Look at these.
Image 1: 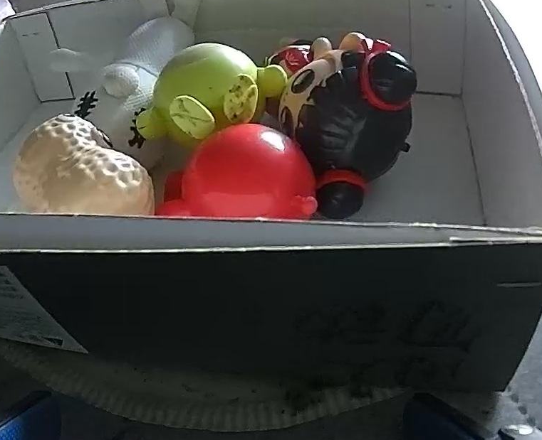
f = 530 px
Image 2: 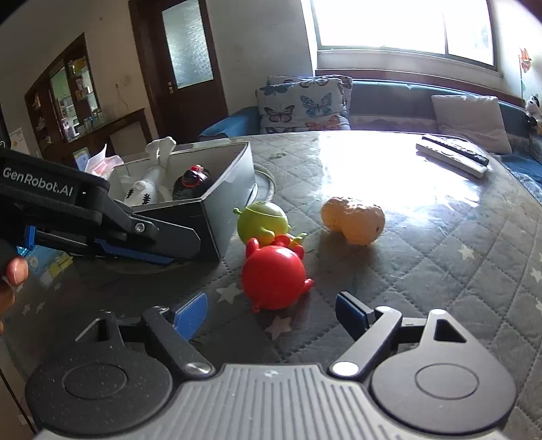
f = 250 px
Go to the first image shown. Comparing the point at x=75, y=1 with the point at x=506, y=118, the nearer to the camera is the point at x=506, y=118.
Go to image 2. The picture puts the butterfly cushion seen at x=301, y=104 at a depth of 1.48m.
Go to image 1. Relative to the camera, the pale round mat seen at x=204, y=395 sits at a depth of 0.17m.
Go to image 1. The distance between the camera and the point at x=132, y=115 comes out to 0.22m.
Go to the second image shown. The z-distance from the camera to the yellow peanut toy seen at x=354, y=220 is 0.22m.
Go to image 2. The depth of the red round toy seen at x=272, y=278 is 0.18m.
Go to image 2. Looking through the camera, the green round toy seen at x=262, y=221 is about 0.23m away.
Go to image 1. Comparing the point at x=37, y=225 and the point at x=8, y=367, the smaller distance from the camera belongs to the point at x=37, y=225.
